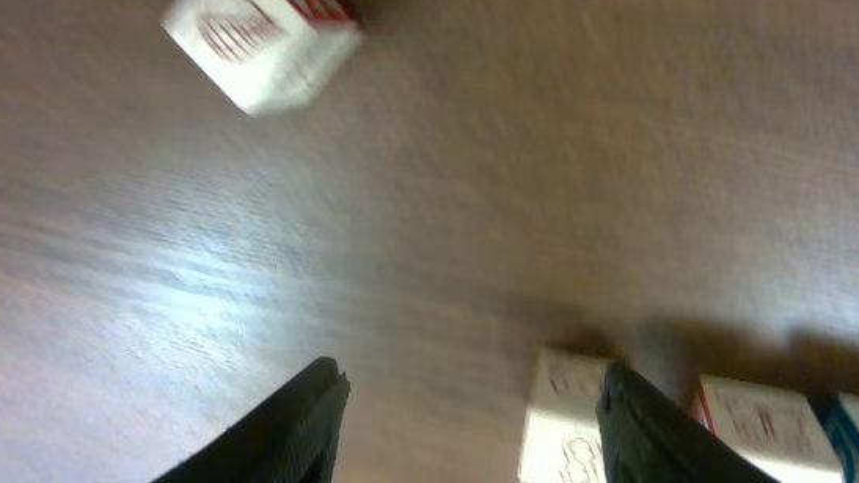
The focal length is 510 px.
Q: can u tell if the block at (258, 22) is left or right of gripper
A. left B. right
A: A
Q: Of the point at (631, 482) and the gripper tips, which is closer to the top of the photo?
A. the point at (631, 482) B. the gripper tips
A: B
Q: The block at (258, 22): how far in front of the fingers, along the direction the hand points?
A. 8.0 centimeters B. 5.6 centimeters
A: B
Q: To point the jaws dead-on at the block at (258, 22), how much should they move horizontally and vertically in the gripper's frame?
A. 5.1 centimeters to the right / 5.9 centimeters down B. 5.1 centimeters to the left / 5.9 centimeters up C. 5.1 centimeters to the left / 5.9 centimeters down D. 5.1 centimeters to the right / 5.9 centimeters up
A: B
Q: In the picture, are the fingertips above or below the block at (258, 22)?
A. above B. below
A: B
